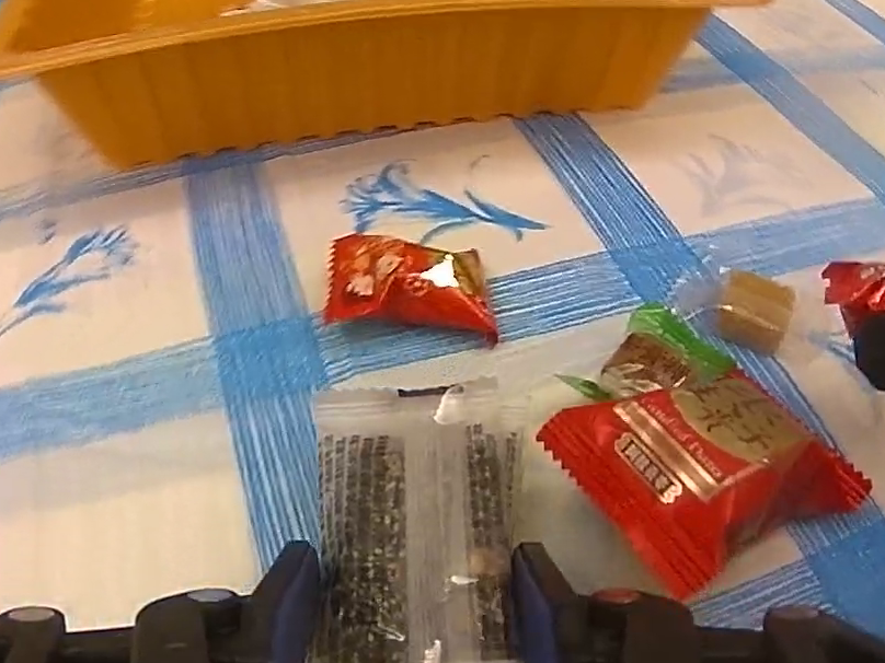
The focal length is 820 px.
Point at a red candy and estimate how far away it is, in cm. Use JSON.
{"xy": [862, 289], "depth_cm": 17.2}
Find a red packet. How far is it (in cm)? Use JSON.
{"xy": [387, 279], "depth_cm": 21.4}
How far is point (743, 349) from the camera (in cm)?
21.7
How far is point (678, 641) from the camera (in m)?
0.09
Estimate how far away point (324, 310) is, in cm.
23.1
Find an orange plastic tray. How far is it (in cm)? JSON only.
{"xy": [125, 57], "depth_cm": 23.3}
